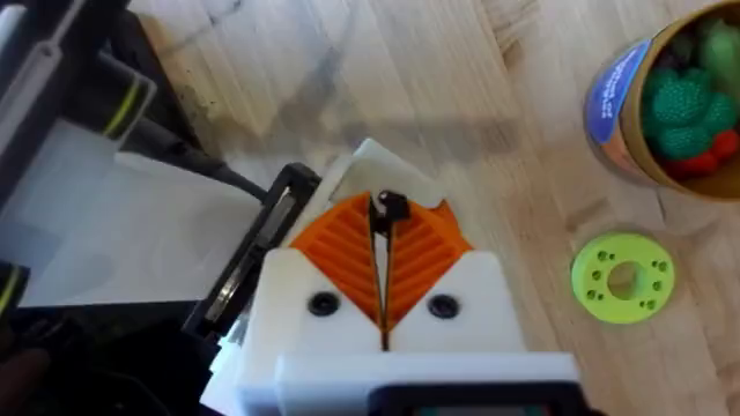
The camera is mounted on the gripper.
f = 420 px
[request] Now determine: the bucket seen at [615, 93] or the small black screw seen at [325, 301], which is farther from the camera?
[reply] The bucket.
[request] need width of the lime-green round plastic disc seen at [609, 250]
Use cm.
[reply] 9.1 cm.
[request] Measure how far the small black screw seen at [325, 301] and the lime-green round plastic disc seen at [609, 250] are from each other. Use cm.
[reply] 34.4 cm.
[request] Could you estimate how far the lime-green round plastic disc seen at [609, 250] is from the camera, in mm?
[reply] 391 mm.
